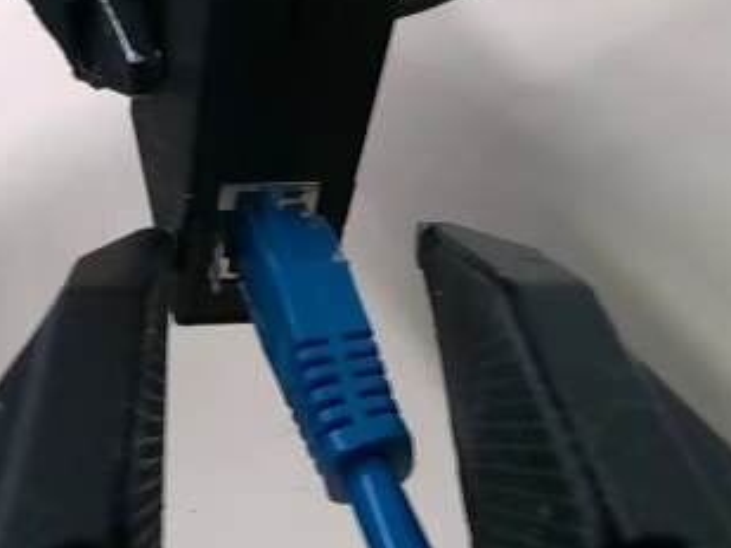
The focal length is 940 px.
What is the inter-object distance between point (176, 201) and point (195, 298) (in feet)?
0.043

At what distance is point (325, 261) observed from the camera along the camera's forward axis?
0.319ft

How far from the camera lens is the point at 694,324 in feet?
0.748

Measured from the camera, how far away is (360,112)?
0.101 metres

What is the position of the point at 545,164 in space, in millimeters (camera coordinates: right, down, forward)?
(49, -31, 270)

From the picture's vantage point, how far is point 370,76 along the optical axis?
98 millimetres

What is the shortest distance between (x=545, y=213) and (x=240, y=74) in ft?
0.582

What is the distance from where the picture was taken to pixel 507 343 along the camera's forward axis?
0.078 m

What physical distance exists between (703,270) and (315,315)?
16.7 cm

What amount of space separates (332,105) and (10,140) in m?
0.310

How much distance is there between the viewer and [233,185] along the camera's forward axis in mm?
102

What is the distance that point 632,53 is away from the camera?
0.285 m

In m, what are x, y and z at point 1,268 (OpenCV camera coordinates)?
(-0.127, -0.001, 0.313)

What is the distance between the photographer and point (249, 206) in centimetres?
10.3

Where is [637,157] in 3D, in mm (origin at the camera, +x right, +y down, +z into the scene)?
(71, -32, 262)

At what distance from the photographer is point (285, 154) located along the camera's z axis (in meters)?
0.101

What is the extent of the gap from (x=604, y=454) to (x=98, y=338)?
3.9 cm

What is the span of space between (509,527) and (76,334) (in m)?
0.038
